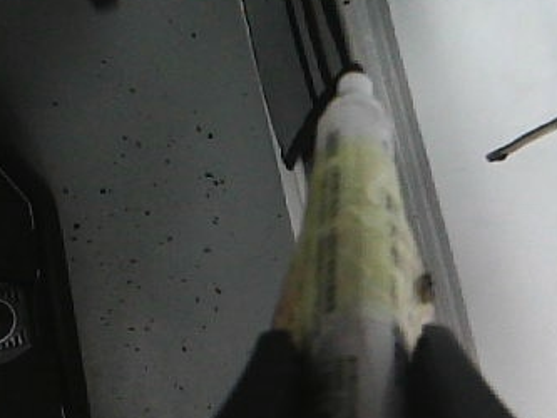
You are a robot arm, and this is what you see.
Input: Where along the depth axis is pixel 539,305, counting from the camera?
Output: Approx. 26.4 centimeters
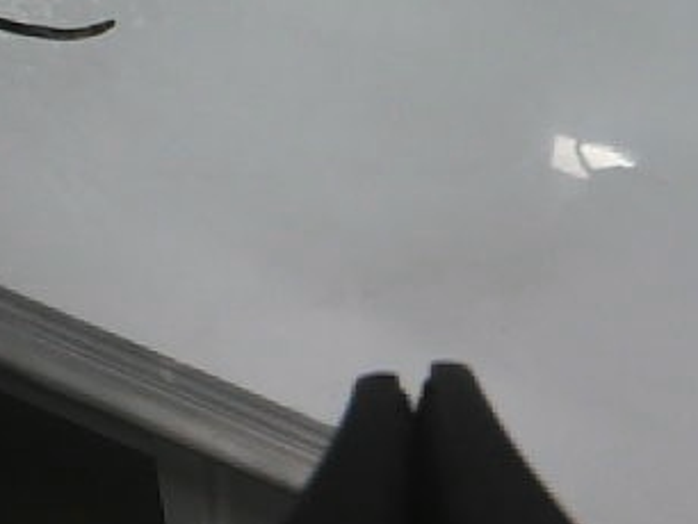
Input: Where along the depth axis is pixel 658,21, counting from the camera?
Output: Approx. 25.0 centimeters
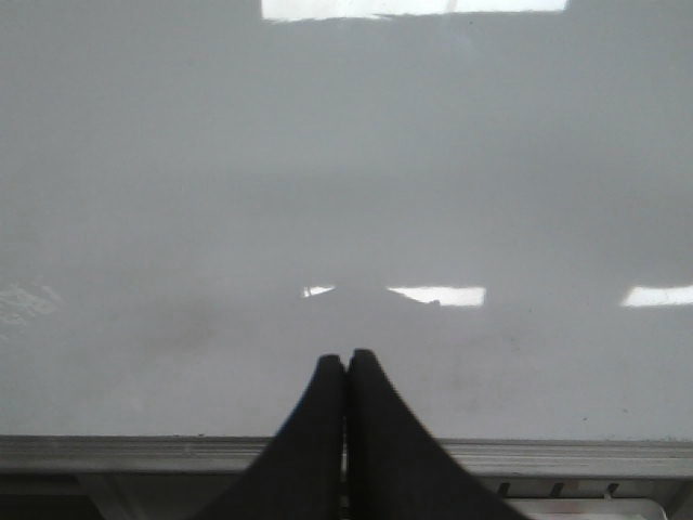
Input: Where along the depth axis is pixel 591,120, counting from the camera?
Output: Approx. 27.8 centimeters
